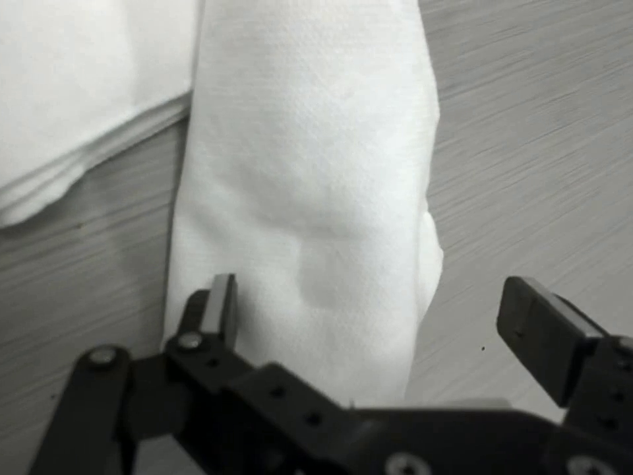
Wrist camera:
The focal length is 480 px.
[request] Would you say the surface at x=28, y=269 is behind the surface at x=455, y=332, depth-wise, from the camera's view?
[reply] nope
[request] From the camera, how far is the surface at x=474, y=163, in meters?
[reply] 0.248 m
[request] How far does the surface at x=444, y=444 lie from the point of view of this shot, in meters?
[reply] 0.089 m
